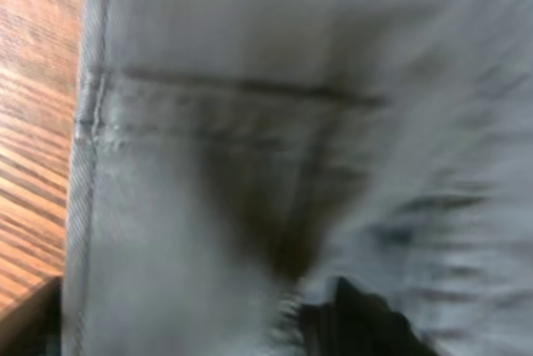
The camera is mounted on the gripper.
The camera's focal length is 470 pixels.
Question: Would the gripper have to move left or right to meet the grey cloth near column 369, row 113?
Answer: Right, judging by the image.

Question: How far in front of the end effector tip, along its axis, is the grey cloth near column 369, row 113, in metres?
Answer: Roughly 0.056 m ahead of the tips.

